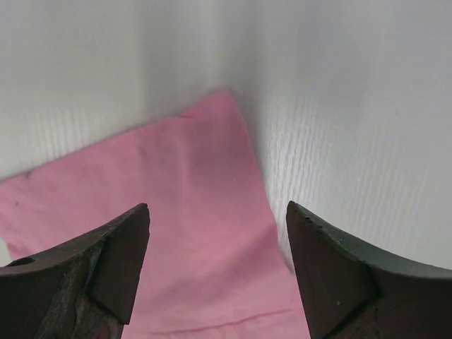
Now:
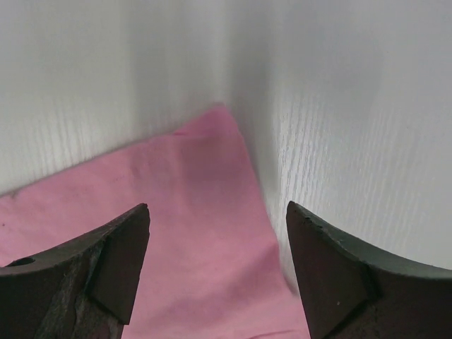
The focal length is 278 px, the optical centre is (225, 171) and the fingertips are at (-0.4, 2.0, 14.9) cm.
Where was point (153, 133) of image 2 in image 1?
[160, 116]
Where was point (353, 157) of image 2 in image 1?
[346, 142]
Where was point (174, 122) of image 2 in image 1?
[180, 106]
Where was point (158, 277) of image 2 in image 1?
[161, 256]
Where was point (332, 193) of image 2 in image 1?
[327, 176]
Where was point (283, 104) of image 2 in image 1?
[281, 91]
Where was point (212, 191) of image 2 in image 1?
[215, 172]
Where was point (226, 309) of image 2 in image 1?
[226, 287]
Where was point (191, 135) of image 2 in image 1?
[196, 117]
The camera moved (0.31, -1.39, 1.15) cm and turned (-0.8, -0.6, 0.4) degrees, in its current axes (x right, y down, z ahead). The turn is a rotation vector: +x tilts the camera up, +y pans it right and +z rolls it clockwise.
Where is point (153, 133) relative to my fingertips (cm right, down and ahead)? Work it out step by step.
In image 1: (160, 116)
Lens distortion: small
Without the rotation = (160, 116) rotated by (0.8, 0.6, -0.4) degrees = (162, 113)
Disparity in y = 113 - 133 = -20 px
Pixels from centre = 113 - 171 = -58 px
Depth = (focal length · move down - pixels from centre · move ahead) / disparity = (278 · (-1.39) - (-58) · 1.15) / (-20) = (-386.42 - (-66.7)) / (-20) = -319.72 / (-20) = 16.0 cm
Right of the camera = (x - centre x) · depth / focal length = (153 - 225) · 16.0 / 278 = -4.1 cm
Down from the camera = (y - centre y) · depth / focal length = (133 - 171) · 16.0 / 278 = -2.2 cm
From the fingertips = (right, down, depth) - fingertips = (-4.1, -2.2, 16.0) - (-0.4, 2.0, 14.9) = (-3.7, -4.2, 1.1) cm
If I closed now, would that point be between the fingertips? no
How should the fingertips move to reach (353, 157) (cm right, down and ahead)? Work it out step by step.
In image 1: (346, 142)
Lens distortion: small
Without the rotation = (346, 142) rotated by (0.8, 0.6, -0.4) degrees = (349, 137)
Disparity in y = 137 - 157 = -20 px
Pixels from centre = 137 - 171 = -34 px
Depth = (focal length · move down - pixels from centre · move ahead) / disparity = (278 · (-1.39) - (-34) · 1.15) / (-20) = (-386.42 - (-39.1)) / (-20) = -347.32 / (-20) = 17.4 cm
Right of the camera = (x - centre x) · depth / focal length = (353 - 225) · 17.4 / 278 = 8.0 cm
Down from the camera = (y - centre y) · depth / focal length = (157 - 171) · 17.4 / 278 = -0.9 cm
From the fingertips = (right, down, depth) - fingertips = (8.0, -0.9, 17.4) - (-0.4, 2.0, 14.9) = (8.4, -2.9, 2.5) cm
If I closed now, would that point be between the fingertips? no
